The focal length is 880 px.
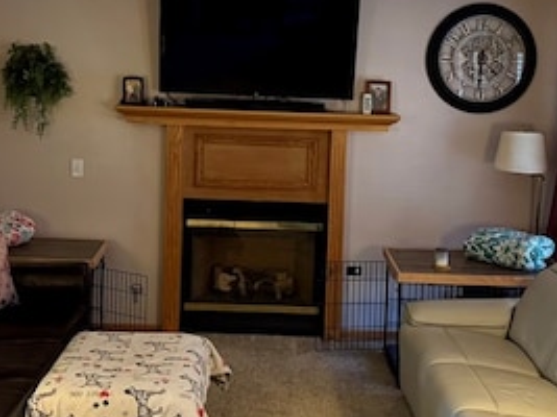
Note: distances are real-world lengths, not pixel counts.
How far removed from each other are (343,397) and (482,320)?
2.86ft

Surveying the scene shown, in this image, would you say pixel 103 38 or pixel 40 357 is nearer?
pixel 40 357

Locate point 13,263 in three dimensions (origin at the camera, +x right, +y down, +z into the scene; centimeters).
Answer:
(-149, 31, 500)

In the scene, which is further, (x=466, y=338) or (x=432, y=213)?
(x=432, y=213)

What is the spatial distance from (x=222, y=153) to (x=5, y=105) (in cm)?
141

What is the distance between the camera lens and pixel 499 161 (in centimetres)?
546

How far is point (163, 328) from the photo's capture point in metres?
5.82

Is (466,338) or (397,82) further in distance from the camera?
(397,82)

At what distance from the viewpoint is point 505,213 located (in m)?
5.85

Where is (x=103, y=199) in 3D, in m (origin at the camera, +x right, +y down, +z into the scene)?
(-1.13, -0.07, 5.73)

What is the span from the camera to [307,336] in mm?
5878

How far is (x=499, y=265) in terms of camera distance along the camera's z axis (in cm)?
527

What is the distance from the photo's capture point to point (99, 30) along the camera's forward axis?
18.2ft

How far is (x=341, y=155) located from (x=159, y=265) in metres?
1.39

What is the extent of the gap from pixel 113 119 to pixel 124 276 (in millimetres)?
1028

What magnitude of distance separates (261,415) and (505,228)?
7.17 feet

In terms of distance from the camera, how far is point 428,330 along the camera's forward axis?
469 centimetres

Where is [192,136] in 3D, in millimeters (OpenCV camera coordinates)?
(-546, -463, 5622)

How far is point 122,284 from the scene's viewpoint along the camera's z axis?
5.84m

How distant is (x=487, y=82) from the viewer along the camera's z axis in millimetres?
5697

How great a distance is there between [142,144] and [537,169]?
8.11 feet
